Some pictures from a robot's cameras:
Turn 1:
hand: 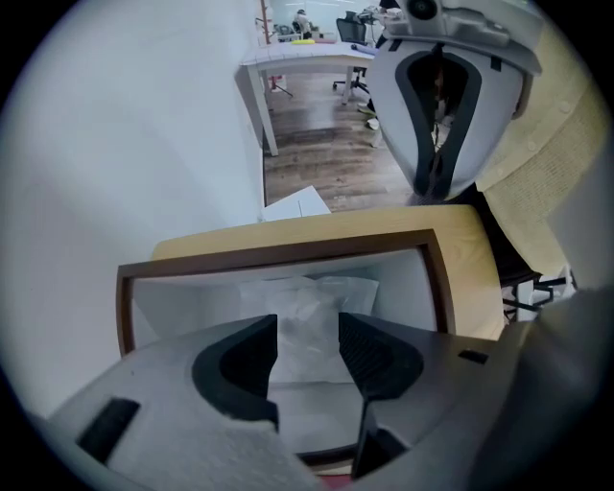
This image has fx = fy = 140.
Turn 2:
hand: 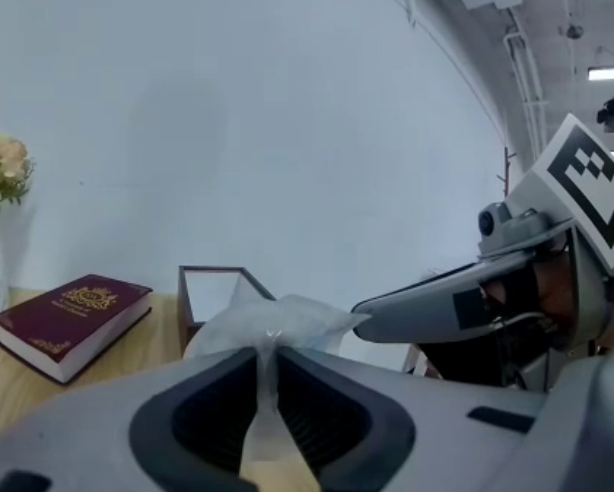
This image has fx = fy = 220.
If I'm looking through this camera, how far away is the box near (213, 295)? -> 37.1 cm
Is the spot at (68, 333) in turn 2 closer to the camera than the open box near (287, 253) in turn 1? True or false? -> False
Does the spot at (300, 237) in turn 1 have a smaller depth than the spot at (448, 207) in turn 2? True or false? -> True
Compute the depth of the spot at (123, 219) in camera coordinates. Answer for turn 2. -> 33.1 cm
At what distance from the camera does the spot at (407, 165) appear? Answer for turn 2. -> 83.7 cm
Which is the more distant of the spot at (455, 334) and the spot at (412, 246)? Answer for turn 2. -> The spot at (412, 246)
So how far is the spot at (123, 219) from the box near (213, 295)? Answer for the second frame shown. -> 23.5 cm
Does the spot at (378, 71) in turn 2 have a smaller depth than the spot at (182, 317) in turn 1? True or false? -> False
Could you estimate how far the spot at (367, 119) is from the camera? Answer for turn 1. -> 114.5 cm
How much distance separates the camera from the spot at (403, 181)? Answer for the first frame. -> 92.4 cm
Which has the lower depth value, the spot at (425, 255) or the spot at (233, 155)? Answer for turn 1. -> The spot at (425, 255)
